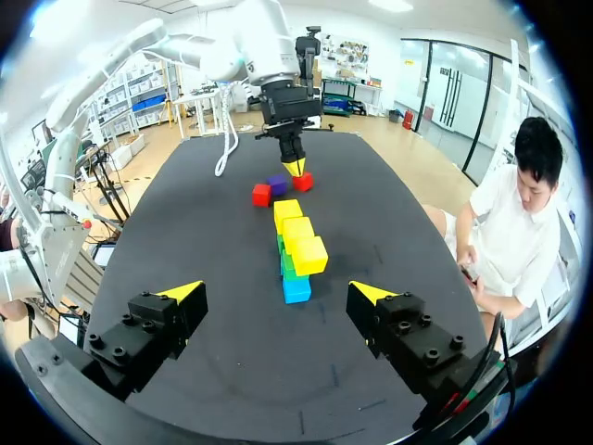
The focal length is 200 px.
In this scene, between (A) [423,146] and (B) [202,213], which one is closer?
(B) [202,213]

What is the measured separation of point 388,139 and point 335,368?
344.8 cm

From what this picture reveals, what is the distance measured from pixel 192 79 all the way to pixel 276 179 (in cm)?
442.6

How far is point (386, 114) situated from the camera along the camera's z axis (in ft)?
12.591

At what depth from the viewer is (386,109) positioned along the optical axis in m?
3.773

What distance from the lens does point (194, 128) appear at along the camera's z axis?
114.80 inches

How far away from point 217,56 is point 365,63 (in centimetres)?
473.3

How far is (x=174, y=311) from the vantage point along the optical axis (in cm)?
6.7

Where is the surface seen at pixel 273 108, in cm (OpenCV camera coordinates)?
(-1.8, -18.5, 29.9)

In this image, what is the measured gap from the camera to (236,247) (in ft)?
1.000

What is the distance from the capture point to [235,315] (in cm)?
22.4

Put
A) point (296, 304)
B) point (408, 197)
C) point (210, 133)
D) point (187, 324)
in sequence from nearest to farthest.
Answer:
point (187, 324) < point (296, 304) < point (408, 197) < point (210, 133)

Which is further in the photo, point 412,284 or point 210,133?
point 210,133

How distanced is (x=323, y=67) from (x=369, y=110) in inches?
55.86

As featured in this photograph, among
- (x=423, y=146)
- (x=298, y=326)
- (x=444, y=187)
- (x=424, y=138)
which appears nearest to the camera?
(x=298, y=326)

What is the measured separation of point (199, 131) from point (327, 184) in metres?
3.045

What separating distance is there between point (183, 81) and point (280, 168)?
4.431 metres

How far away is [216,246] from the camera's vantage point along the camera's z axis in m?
0.304

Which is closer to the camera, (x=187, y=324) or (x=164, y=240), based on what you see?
(x=187, y=324)

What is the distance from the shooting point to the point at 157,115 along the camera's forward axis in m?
3.285

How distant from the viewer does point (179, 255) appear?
28.7 centimetres

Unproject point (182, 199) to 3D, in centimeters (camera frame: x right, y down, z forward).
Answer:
(-22.2, -3.5, 38.9)

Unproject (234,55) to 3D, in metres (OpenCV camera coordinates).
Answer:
(-0.087, -0.284, 0.251)
